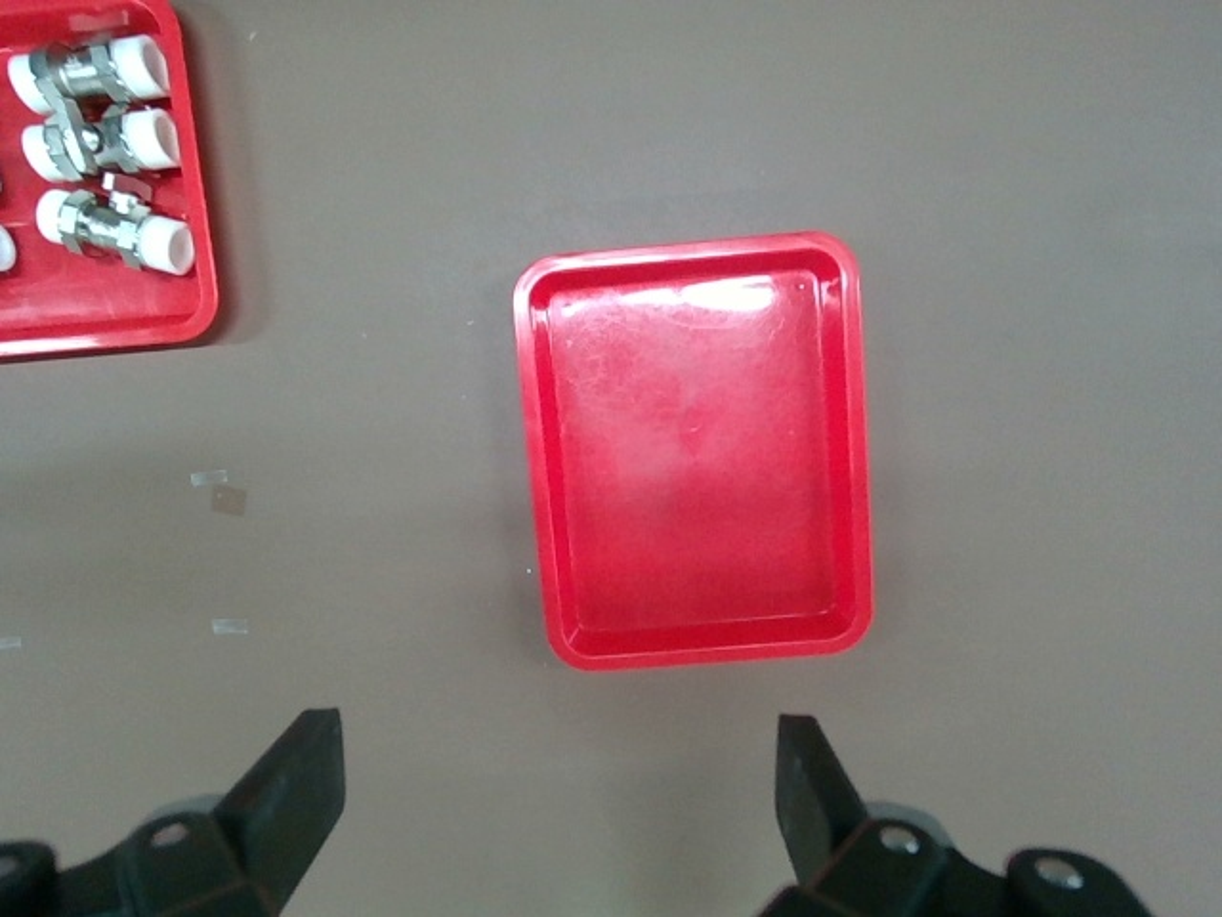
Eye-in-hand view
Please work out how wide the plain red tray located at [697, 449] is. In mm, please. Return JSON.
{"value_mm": 266}

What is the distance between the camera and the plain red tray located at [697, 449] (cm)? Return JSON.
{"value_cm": 60.6}

